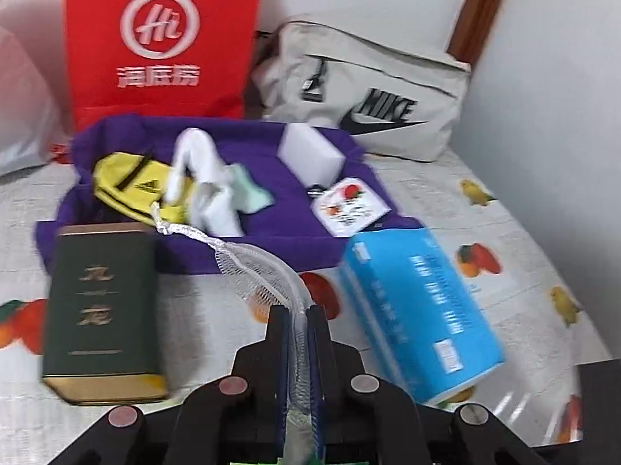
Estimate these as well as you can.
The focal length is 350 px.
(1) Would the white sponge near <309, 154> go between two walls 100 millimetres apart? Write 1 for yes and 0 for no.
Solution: 1
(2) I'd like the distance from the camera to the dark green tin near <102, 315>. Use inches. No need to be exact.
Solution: 7 inches
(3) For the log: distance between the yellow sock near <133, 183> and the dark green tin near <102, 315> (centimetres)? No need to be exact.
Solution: 18 centimetres
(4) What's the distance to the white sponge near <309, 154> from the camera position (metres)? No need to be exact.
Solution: 0.40 metres
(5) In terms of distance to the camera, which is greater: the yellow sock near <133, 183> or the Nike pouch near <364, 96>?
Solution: The Nike pouch
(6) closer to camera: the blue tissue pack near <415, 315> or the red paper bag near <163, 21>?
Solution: The blue tissue pack
